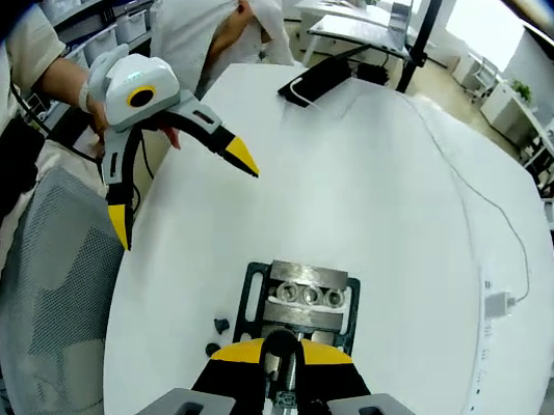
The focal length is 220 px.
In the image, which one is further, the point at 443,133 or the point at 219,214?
the point at 443,133

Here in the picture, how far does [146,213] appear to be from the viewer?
0.284 metres

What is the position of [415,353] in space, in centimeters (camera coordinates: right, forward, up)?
(18.3, 19.7, -18.3)

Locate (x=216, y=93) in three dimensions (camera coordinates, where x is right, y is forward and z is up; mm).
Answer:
(-129, 425, 253)

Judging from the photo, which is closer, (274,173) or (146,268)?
(146,268)

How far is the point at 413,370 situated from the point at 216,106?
0.553 meters

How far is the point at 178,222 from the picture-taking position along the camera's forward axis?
277mm

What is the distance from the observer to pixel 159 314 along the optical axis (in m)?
0.218

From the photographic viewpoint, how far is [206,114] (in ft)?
0.702

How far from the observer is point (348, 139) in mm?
361

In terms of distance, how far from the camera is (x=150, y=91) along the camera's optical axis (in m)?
0.151

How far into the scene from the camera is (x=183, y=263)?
0.251 metres

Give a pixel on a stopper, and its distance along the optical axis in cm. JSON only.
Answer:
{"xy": [281, 350], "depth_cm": 10.1}

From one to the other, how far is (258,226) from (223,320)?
12.2 centimetres

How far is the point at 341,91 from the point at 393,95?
155 millimetres

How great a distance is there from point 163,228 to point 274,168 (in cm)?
18.0

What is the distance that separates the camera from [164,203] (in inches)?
11.46

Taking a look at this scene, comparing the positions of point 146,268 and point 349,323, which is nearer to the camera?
point 349,323
